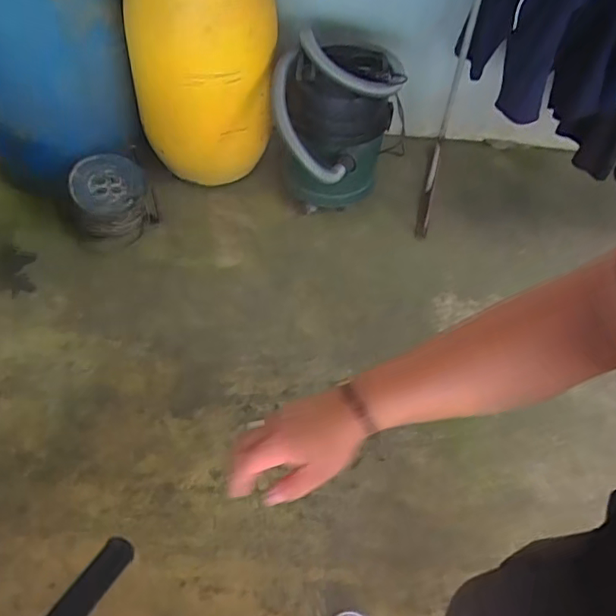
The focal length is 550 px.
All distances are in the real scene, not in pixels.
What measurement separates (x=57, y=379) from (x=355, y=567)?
3.048ft

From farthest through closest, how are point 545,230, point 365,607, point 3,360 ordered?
point 545,230, point 3,360, point 365,607

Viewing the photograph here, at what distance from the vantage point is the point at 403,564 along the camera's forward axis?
1329mm

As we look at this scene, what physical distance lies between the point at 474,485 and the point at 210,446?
70.9 centimetres

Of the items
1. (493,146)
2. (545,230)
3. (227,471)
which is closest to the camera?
(227,471)

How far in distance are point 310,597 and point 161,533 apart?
0.38 m

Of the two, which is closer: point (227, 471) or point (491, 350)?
point (491, 350)

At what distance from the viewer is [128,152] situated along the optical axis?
5.704 feet

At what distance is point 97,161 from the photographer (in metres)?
1.75

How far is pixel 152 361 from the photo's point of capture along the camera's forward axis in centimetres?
160.7

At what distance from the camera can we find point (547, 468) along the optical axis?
1.50m

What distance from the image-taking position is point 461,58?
1.74m

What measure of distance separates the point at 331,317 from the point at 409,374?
1.25m

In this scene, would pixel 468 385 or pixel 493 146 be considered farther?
pixel 493 146

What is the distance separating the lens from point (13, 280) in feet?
5.89

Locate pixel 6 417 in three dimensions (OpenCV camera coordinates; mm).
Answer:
(-785, 285, 1442)

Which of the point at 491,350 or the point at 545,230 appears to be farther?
the point at 545,230

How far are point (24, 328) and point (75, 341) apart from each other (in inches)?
5.86

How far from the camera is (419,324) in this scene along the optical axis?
1773 millimetres

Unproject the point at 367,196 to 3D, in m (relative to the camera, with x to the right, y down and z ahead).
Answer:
(0.214, -0.400, 1.992)

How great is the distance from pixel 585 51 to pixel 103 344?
1581 millimetres

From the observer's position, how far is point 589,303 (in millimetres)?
462

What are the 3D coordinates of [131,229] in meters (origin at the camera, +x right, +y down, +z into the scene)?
(-0.575, -0.256, 1.807)
